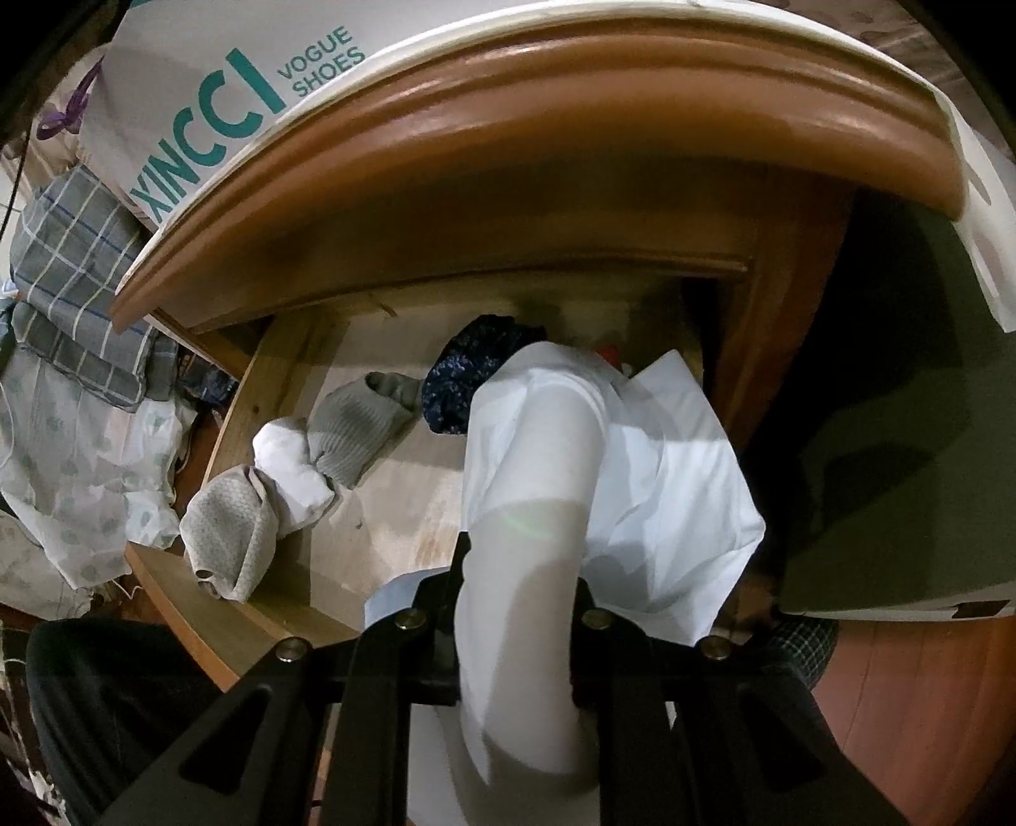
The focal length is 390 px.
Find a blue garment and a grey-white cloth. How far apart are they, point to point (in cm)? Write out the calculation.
Blue garment: at (477, 351), depth: about 26.0 cm
Grey-white cloth: at (230, 523), depth: about 21.1 cm
Offset in the image plane: about 20.1 cm
Depth offset = 26.0 - 21.1 = 4.9 cm
Distance = sqrt(offset in the image plane^2 + depth offset^2) = sqrt(20.1^2 + 4.9^2) = 20.7 cm
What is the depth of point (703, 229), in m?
0.09
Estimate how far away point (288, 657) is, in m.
0.06
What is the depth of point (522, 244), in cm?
12.0
